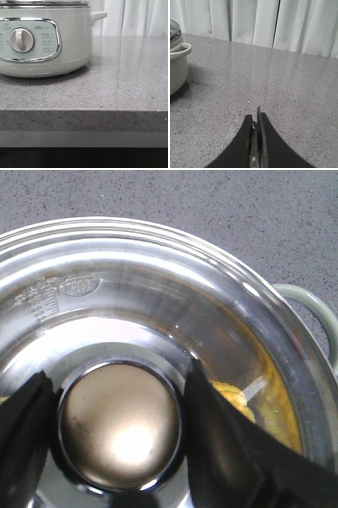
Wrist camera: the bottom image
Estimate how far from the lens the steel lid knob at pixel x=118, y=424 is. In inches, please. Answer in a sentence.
The distance from the camera to the steel lid knob at pixel x=118, y=424 is 4.1 inches.
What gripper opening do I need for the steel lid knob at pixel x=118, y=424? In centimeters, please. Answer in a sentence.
To fit around the steel lid knob at pixel x=118, y=424, the fingers should spread 3.8 centimeters.
